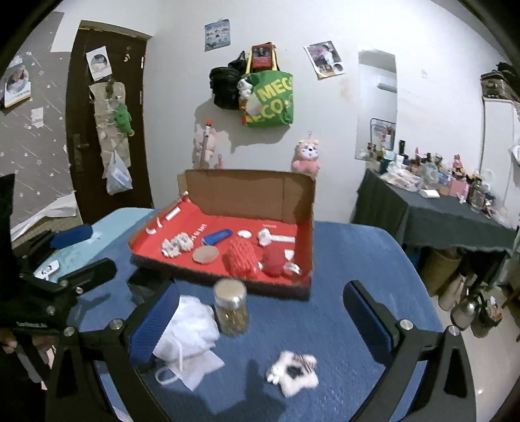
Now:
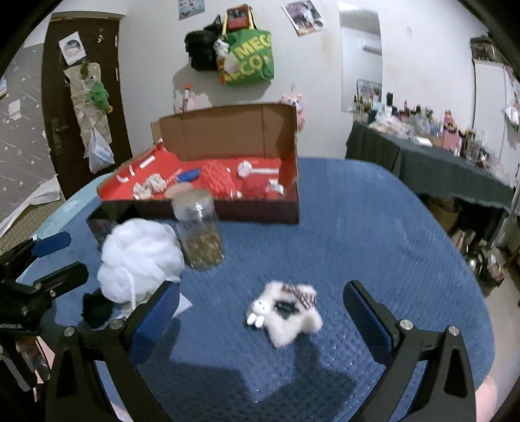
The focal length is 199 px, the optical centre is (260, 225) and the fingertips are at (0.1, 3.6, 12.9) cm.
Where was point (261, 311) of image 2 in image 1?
[277, 373]
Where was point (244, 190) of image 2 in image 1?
[265, 264]
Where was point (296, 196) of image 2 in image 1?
[309, 282]
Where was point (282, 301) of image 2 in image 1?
[292, 366]
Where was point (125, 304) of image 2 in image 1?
[173, 362]
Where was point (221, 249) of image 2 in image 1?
[247, 321]
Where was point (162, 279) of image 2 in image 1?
[204, 347]
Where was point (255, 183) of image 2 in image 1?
[275, 261]
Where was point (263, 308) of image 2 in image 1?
[279, 371]
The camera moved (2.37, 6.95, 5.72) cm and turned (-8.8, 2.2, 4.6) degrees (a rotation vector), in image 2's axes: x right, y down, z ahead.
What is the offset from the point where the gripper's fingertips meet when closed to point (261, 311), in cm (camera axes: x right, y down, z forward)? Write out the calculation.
Same point in image 1: (277, 373)
Lens distortion: too large to triangulate
Depth by eye ≈ 14.5 cm
Right of the camera ≈ 0.0 cm
Down from the camera ≈ 6.7 cm
From the fingertips = (right, down, depth) − fingertips = (0.0, 6.7, 14.5) − (0.1, 3.6, 12.9) = (-0.1, 3.1, 1.6) cm
Between the fingers? no
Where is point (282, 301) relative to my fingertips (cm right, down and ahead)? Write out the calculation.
Same point in image 1: (292, 366)
Lens distortion: too large to triangulate
Depth by eye ≈ 15.8 cm
Right of the camera ≈ 1.8 cm
Down from the camera ≈ 6.4 cm
From the fingertips = (right, down, depth) − fingertips = (1.8, 6.4, 15.8) − (0.1, 3.6, 12.9) = (1.7, 2.8, 2.9) cm
Between the fingers? no
